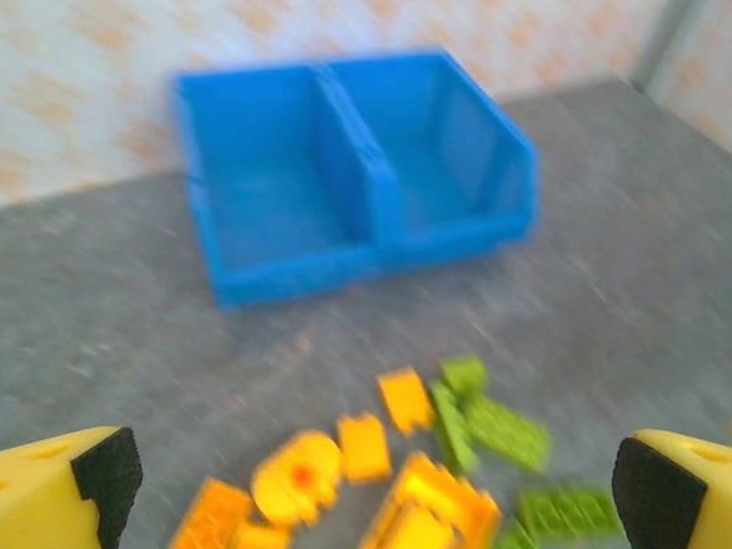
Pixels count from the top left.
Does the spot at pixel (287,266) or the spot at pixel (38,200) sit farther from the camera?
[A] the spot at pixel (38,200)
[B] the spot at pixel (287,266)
A

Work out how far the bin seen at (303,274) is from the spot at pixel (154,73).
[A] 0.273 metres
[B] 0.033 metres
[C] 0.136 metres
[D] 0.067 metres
A

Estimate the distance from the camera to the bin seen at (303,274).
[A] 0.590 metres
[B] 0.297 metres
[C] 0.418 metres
C

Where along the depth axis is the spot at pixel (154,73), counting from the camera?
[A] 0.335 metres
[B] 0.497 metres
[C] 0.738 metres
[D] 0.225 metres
B

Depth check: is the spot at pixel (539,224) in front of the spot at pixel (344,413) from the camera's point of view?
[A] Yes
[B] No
B

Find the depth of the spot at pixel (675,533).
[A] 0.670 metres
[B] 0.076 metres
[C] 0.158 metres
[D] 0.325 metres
B

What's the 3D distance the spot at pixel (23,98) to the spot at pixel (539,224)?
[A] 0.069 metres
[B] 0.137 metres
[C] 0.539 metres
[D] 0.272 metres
C

